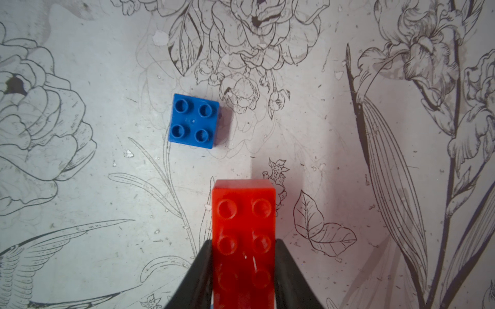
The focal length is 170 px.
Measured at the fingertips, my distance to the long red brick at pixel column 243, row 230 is 2.1 cm.
